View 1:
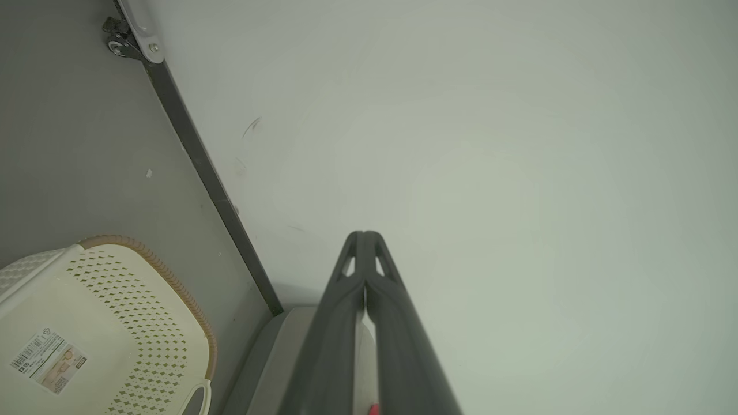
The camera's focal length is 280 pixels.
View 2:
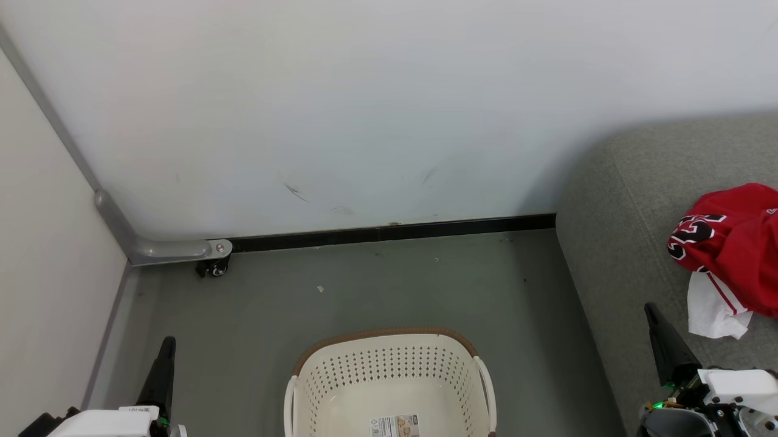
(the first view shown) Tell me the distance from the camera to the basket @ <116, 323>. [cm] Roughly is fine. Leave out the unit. 41
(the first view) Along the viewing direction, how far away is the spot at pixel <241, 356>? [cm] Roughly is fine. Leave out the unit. 72
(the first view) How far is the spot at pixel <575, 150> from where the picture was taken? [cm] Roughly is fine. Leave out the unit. 52
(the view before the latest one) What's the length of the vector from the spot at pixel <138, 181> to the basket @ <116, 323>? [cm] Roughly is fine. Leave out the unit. 24
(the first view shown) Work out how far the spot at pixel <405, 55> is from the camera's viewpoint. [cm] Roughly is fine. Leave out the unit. 46
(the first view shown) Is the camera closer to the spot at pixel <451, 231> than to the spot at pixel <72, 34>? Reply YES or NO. NO
